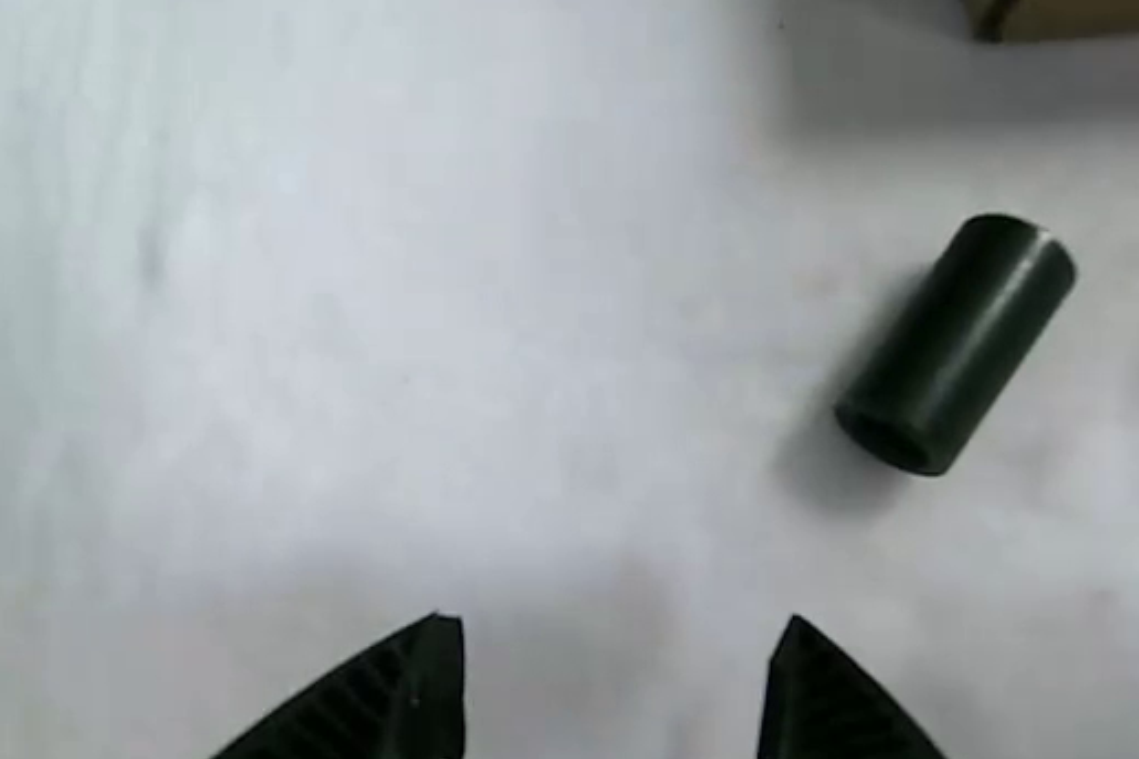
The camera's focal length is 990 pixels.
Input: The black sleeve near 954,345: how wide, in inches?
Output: 0.7 inches
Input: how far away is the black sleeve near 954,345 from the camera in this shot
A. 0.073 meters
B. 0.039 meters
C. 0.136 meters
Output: C
